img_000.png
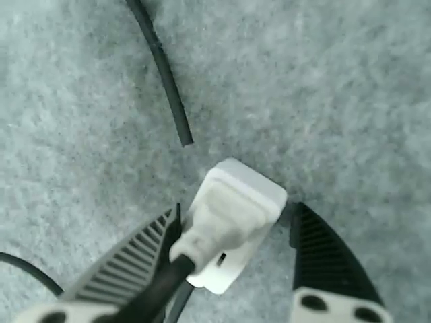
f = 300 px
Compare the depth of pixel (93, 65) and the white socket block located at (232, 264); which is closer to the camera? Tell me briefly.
Pretty sure it's the white socket block located at (232, 264).
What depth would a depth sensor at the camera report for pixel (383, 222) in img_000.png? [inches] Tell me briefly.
4.6 inches.
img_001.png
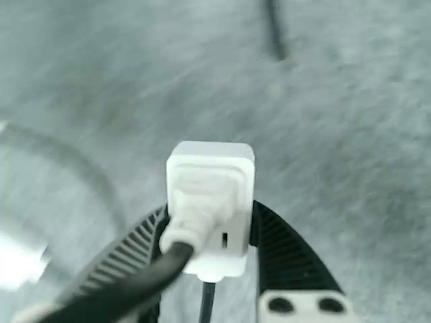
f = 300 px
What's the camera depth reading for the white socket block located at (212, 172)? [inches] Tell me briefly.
4.3 inches, roughly.
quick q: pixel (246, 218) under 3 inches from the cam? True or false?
False
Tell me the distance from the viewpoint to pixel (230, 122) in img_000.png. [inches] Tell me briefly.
Depth: 4.8 inches.
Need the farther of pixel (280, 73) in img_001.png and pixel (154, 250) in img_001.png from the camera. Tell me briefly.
My answer is pixel (280, 73) in img_001.png.
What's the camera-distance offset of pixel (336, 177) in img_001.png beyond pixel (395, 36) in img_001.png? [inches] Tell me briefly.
The gap is 1.1 inches.
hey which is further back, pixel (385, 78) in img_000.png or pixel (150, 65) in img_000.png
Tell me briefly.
pixel (150, 65) in img_000.png
